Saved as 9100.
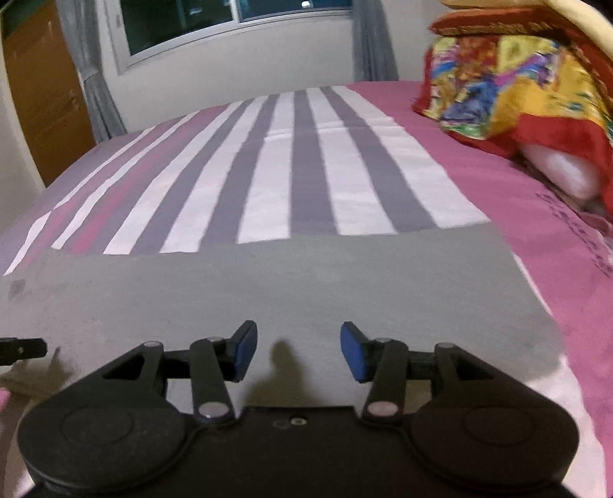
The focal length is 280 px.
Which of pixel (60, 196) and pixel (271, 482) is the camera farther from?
pixel (60, 196)
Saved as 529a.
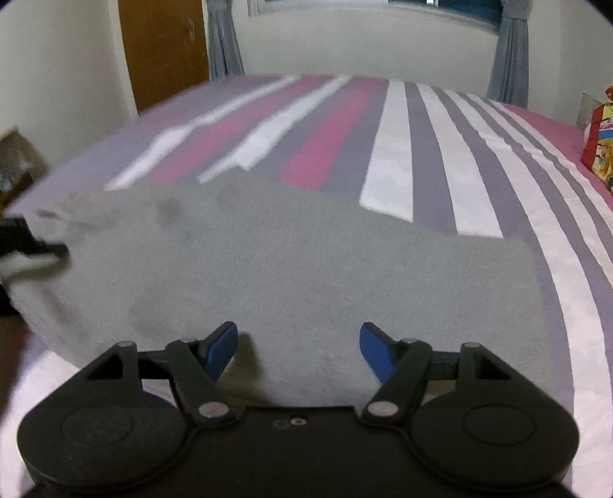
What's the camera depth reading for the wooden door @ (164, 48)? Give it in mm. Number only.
1710
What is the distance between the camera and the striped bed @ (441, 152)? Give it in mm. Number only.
394
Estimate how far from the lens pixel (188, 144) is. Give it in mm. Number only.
443
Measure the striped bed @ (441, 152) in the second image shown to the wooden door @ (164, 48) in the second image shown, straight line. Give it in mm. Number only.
2380
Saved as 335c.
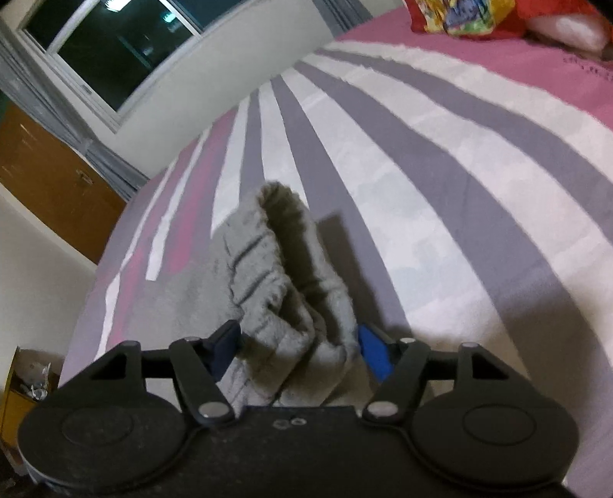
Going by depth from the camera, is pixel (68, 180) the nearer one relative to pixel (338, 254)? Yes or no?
no
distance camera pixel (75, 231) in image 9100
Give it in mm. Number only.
376
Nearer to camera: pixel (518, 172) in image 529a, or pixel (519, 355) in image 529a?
pixel (519, 355) in image 529a
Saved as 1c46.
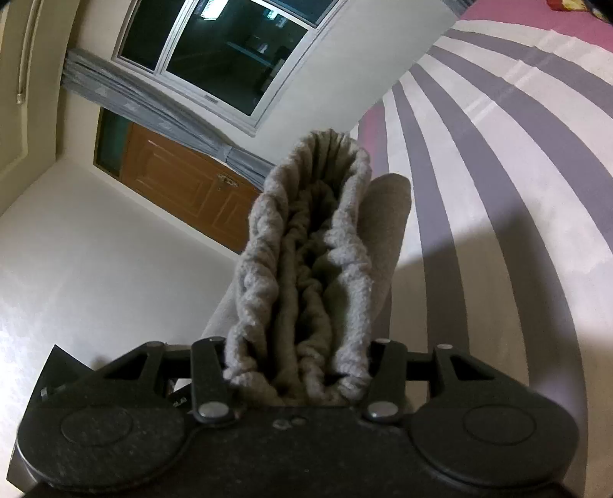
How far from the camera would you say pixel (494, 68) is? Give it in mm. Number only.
368
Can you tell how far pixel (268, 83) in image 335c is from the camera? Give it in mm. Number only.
971
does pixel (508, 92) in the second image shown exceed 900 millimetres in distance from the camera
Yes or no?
yes
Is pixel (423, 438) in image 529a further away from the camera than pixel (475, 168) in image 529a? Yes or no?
no
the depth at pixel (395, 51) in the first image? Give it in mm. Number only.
1515
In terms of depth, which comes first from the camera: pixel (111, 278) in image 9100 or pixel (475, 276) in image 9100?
pixel (475, 276) in image 9100
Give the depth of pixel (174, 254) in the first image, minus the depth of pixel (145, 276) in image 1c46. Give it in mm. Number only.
-2064
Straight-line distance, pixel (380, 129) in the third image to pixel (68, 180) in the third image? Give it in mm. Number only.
2518
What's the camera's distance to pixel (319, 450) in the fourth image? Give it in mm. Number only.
45
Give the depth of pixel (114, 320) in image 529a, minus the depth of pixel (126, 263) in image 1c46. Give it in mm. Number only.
-2107
